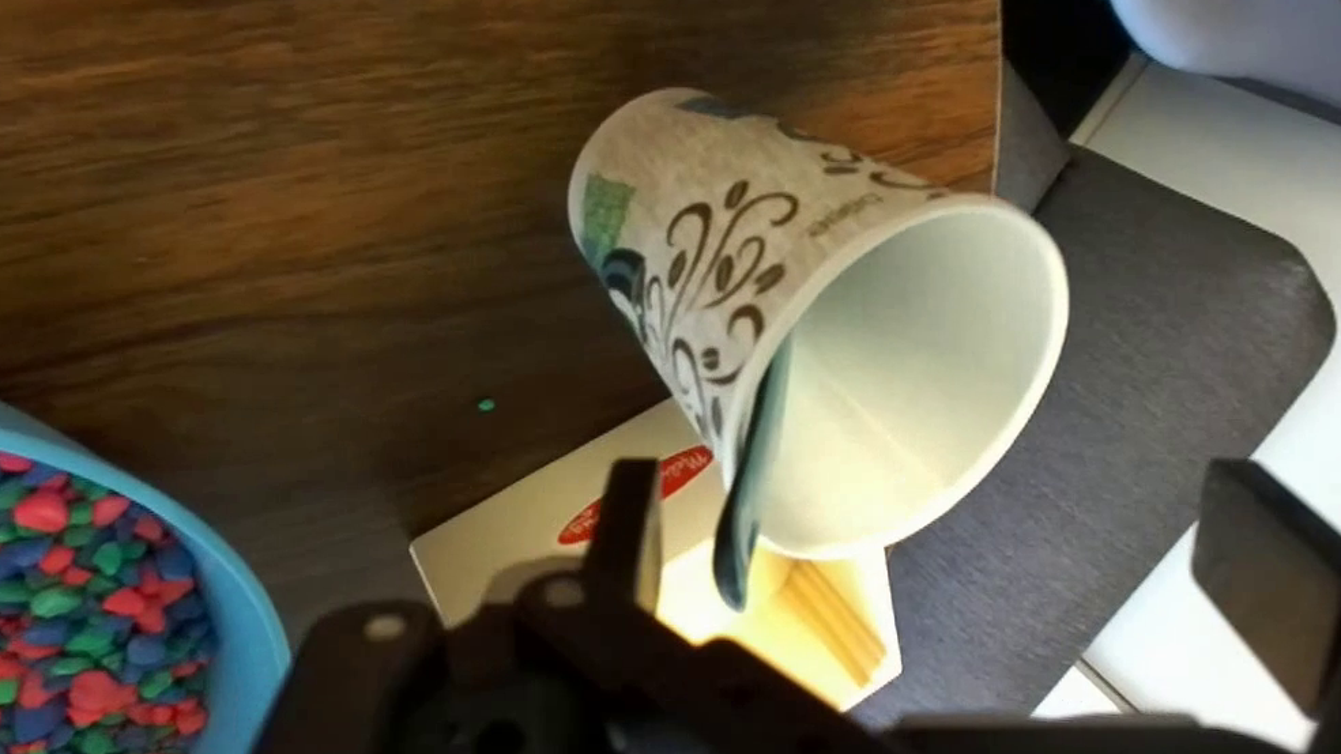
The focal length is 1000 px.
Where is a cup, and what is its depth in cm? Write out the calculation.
Position in the image: (764, 240)
Edges: (667, 383), (966, 194)
Size in the image = √((966 - 667)² + (383 - 194)²) = 354 px
Actual size ≈ 7.4 cm
Distance = focal length × actual size / size in the image = 1000 × 7.4 / 354 = 20.9 cm
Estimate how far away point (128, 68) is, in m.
0.20
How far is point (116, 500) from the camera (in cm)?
20.5
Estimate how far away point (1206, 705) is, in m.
1.46
